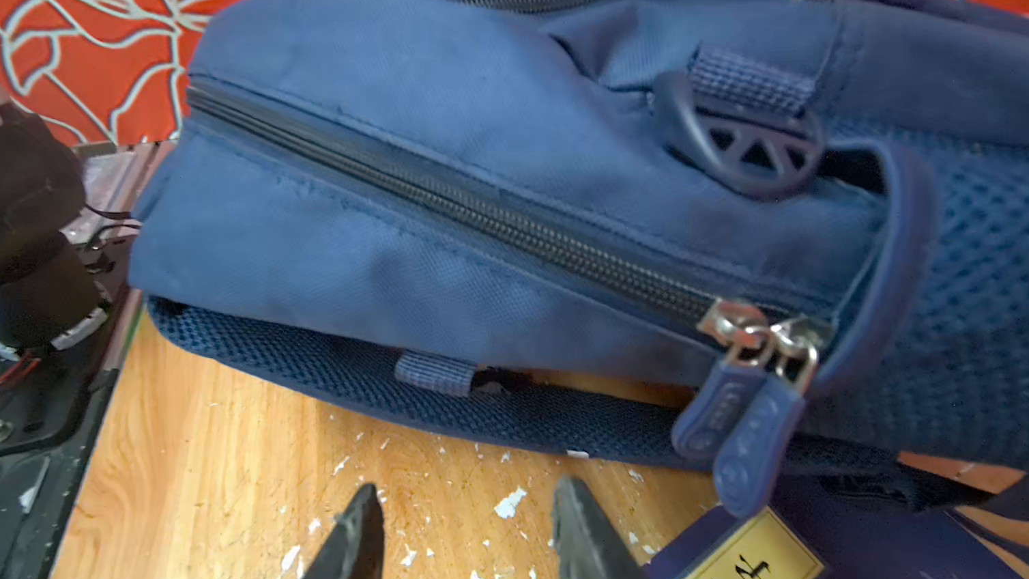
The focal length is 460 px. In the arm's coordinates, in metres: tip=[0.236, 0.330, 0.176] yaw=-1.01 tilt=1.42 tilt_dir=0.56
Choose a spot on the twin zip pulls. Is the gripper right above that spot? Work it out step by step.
Twin zip pulls: pixel (745, 420)
Where the gripper would land: below the image
Gap right in the image ~ 0.064 m
Gap up in the image ~ 0.014 m
Image right, in the arm's axes = (cos(yaw), sin(yaw)) = (cos(-1.01), sin(-1.01)) = (0.532, -0.847)
Image up, in the arm's axes = (-sin(yaw), cos(yaw)) = (0.847, 0.532)
Move = gap right * image right + gap up * image up = 0.064 * (0.532, -0.847) + 0.014 * (0.847, 0.532) = (0.046, -0.047) m
New position = tip + move = (0.236, 0.330) + (0.046, -0.047) = (0.282, 0.283) m
Distance to move = sqrt(0.046**2 + (-0.047)**2) = 0.066 m
Lined up (within 0.02 m)? 0.066 >= 0.02, so no
